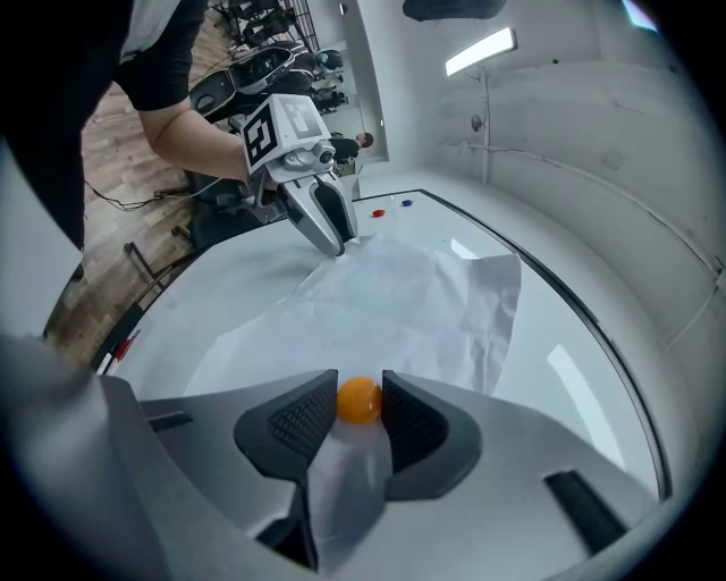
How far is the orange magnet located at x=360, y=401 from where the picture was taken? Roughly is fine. 10 cm.
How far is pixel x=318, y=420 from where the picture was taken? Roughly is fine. 8 cm.
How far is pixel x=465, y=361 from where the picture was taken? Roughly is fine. 11 cm.
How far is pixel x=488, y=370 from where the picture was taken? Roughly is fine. 10 cm.
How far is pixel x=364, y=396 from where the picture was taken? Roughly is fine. 11 cm.
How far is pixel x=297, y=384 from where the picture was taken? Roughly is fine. 8 cm.
